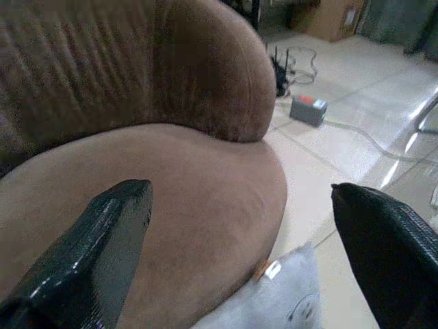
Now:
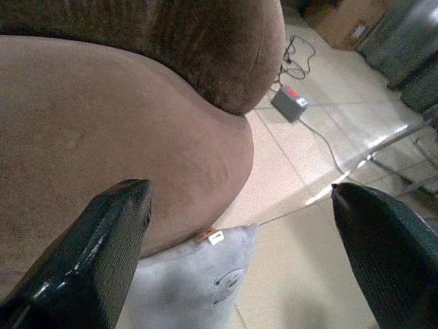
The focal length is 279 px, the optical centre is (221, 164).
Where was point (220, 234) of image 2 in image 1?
[276, 264]
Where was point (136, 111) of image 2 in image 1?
[158, 175]
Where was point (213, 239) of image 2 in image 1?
[271, 272]
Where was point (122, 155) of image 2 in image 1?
[156, 220]
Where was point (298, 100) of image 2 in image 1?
[314, 103]
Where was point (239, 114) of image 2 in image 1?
[256, 140]
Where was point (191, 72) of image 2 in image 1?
[198, 120]
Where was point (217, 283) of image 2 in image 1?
[291, 318]
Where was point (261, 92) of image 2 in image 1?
[268, 113]
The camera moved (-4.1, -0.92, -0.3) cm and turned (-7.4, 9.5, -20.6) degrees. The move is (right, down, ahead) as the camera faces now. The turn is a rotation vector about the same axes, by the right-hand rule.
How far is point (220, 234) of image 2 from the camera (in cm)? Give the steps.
Same point in image 1: (276, 264)
Lens distortion: small
With the camera's turn undone = (276, 264) rotated by (7.4, -9.5, 20.6) degrees = (198, 229)
Disparity in x = 198 − 220 = -22 px
Pixels from centre = 198 − 221 = -23 px
Depth = (focal length × move right − pixels from centre × move ahead) ÷ disparity = (279 × (-4.1) − (-23) × (-0.3)) ÷ (-22) = (-1143.9 − 6.9) ÷ (-22) = -1150.8 ÷ (-22) = 52.3 cm
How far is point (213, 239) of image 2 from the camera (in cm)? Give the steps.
Same point in image 1: (271, 272)
Lens distortion: small
With the camera's turn undone = (271, 272) rotated by (7.4, -9.5, 20.6) degrees = (191, 235)
Disparity in x = 191 − 213 = -22 px
Pixels from centre = 191 − 221 = -30 px
Depth = (focal length × move right − pixels from centre × move ahead) ÷ disparity = (279 × (-4.1) − (-30) × (-0.3)) ÷ (-22) = (-1143.9 − 9) ÷ (-22) = -1152.9 ÷ (-22) = 52.4 cm
